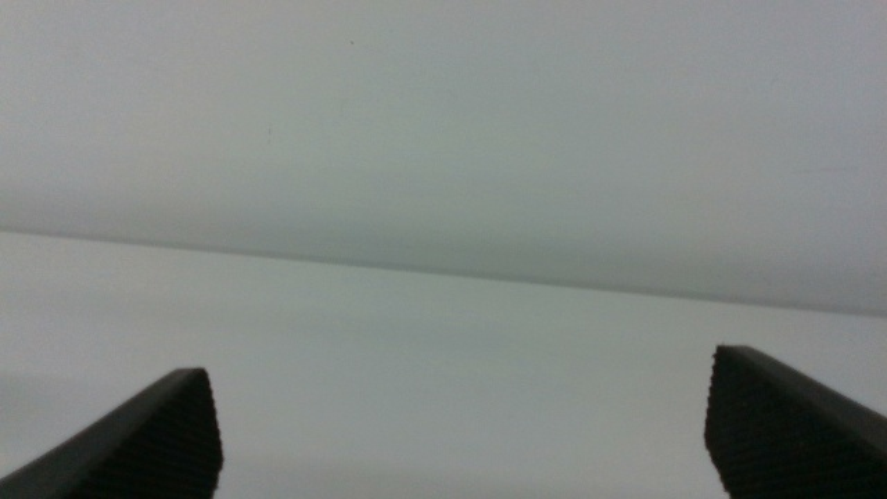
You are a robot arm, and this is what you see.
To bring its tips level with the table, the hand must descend twenty centimetres.
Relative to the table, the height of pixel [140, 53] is sixteen centimetres.
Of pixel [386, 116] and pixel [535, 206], pixel [535, 206] is lower.
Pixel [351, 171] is seven centimetres above the table.
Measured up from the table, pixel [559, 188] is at eight centimetres.
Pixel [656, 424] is zero centimetres above the table.
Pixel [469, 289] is zero centimetres above the table.
